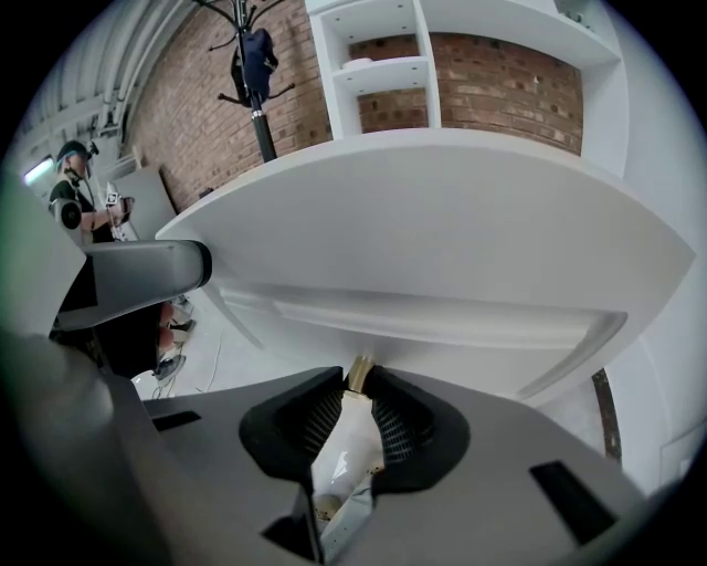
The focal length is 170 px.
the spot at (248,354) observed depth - 77.5 cm
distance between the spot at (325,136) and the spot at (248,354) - 117.3 cm
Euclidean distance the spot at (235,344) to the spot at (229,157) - 120.1 cm
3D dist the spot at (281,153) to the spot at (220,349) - 119.4 cm
